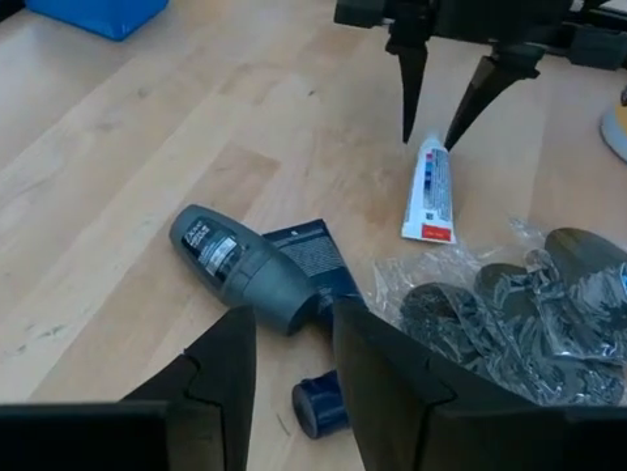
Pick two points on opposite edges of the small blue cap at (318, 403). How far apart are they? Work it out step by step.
Actual size ≈ 2.6 cm
Edges: (312, 380), (326, 434)
Size in pixels = √((326 - 312)² + (434 - 380)²) = 56 px
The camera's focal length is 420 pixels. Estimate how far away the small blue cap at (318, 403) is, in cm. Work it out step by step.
Depth = focal length × actual size / size in pixels = 420 × 2.6 / 56 = 19.5 cm
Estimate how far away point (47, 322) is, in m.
0.258
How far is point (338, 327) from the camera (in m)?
0.098
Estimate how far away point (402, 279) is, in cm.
27.9
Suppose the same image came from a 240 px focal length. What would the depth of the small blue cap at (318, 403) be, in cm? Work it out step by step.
Depth = focal length × actual size / size in pixels = 240 × 2.6 / 56 = 11.1 cm
